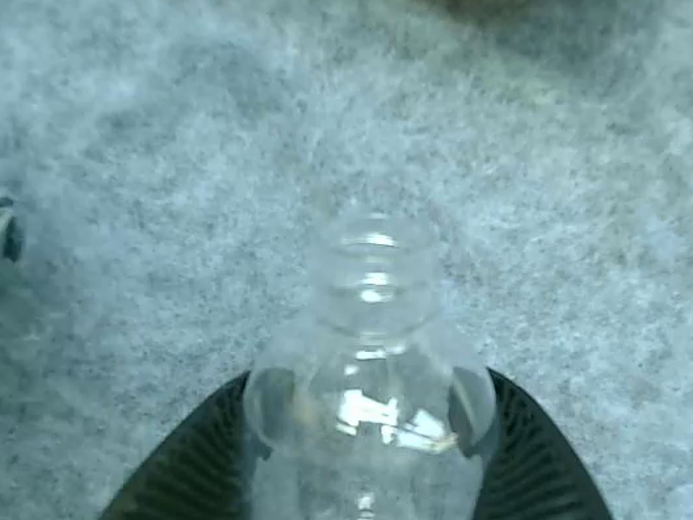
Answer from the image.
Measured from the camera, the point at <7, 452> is 15.3 centimeters away.
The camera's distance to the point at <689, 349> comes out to 13.1 centimeters.
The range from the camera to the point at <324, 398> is 11.4 centimeters.
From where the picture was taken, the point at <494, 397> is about 11.2 centimeters away.
